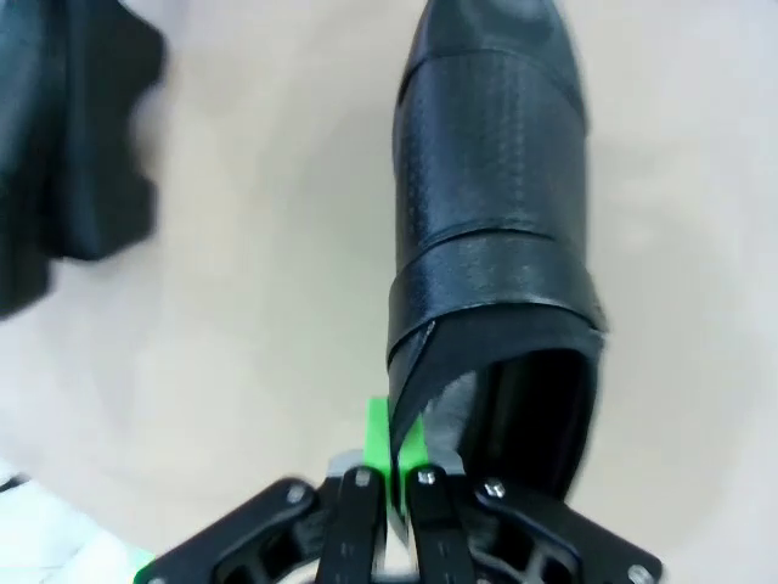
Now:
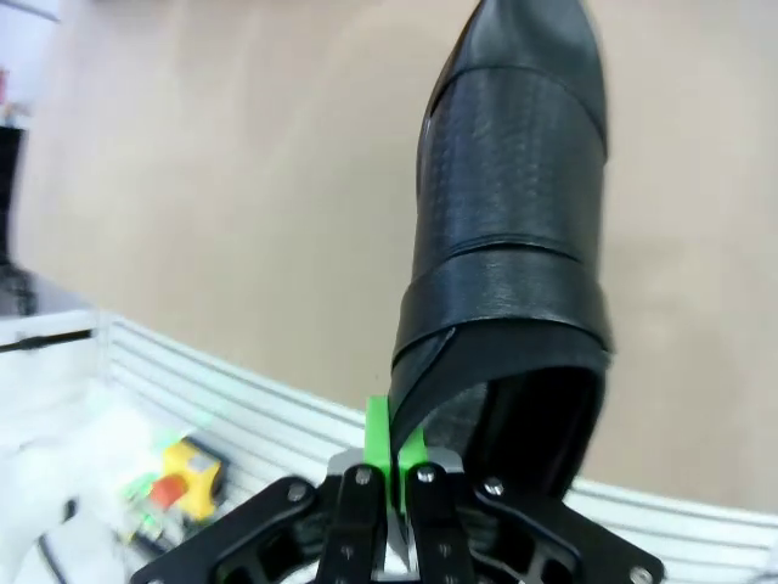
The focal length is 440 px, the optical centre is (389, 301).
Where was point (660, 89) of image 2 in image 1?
hidden
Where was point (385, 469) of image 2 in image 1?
on the gripper
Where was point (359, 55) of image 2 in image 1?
[160, 378]
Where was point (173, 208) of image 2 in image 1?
[84, 460]
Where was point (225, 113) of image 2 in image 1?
[91, 401]
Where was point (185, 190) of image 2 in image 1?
[87, 450]
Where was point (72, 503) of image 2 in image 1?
out of view
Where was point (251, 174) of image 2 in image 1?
[123, 453]
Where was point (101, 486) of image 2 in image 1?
out of view
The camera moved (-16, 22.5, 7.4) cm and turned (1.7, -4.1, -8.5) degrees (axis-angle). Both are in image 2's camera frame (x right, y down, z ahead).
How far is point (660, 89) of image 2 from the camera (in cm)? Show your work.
In image 1: hidden, so can't triangulate
Estimated depth ≈ 21.7 cm
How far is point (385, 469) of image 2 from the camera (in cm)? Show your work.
In image 1: it moves with the camera, so can't triangulate
Estimated depth ≈ 10.8 cm
